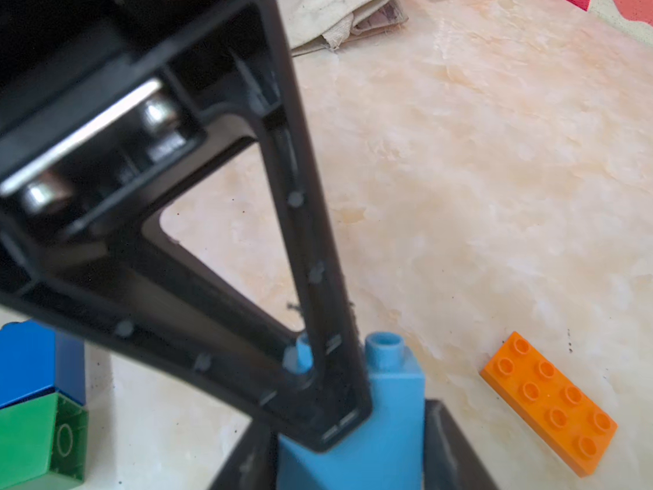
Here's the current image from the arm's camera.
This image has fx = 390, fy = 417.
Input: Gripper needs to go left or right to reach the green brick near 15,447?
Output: Left.
